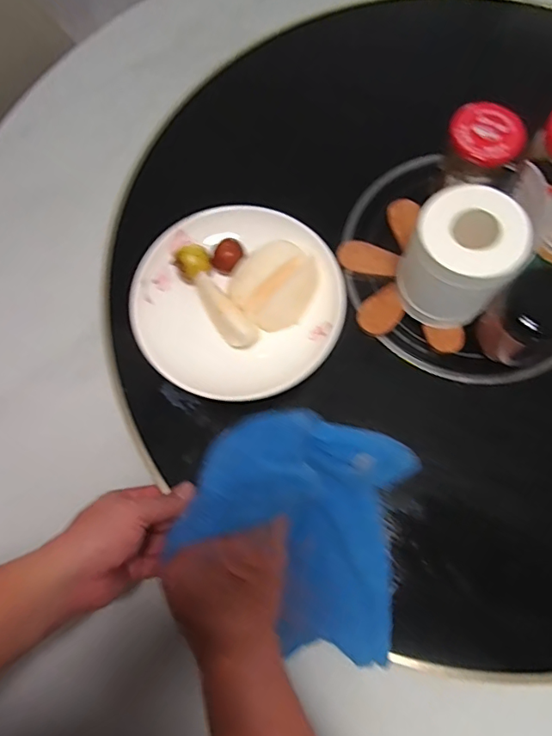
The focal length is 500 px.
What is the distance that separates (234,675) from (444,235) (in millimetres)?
382

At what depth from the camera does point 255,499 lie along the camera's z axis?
1.421 feet

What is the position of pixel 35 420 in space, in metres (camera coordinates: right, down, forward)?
(-0.271, 0.059, 0.564)

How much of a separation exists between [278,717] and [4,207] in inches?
25.25

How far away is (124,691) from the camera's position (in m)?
0.475

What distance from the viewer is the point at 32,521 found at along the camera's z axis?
556 mm

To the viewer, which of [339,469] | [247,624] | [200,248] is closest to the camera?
[247,624]

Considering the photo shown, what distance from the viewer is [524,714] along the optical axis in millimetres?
483

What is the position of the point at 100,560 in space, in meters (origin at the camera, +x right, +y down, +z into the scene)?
(-0.139, 0.152, 0.394)

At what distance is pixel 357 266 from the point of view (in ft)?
1.764

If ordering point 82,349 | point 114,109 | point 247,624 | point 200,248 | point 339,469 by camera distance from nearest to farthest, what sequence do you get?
point 247,624
point 339,469
point 200,248
point 82,349
point 114,109

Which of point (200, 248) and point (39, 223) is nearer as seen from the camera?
point (200, 248)

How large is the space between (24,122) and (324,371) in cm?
54.5

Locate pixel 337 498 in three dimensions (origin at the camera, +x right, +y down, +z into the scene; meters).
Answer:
(0.055, 0.116, 0.447)

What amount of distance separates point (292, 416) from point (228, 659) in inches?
7.78

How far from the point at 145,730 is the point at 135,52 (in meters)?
0.842

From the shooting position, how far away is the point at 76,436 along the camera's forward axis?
574 millimetres

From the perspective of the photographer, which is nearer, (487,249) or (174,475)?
(487,249)

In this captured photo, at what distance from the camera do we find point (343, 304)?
1.608ft

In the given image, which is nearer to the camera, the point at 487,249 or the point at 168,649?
the point at 487,249

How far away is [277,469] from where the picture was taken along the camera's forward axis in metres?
0.440

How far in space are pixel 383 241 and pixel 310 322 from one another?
131 mm

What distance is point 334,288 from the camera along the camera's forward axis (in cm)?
49.7
